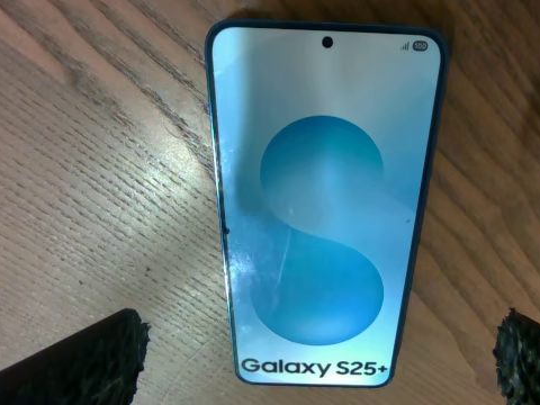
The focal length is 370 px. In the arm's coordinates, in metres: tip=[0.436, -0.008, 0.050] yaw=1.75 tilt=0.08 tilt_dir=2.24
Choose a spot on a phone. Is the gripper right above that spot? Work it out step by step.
Phone: pixel (327, 89)
Going straight down, the gripper lands at: (313, 240)
Error right in the picture: about 0.004 m
Error up in the picture: about 0.055 m
Picture right, in the arm's axes = (cos(yaw), sin(yaw)) = (cos(1.75), sin(1.75)) = (-0.178, 0.984)
Picture up, in the arm's axes = (-sin(yaw), cos(yaw)) = (-0.984, -0.178)
Move = error right * picture right + error up * picture up = 0.004 * (-0.178, 0.984) + 0.055 * (-0.984, -0.178) = (-0.055, -0.006) m
New position = tip + move = (0.436, -0.008) + (-0.055, -0.006) = (0.381, -0.014) m
Length of the move = sqrt((-0.055)^2 + (-0.006)^2) = 0.055 m
Lined up (within 0.02 m)? 0.055 >= 0.02, so no
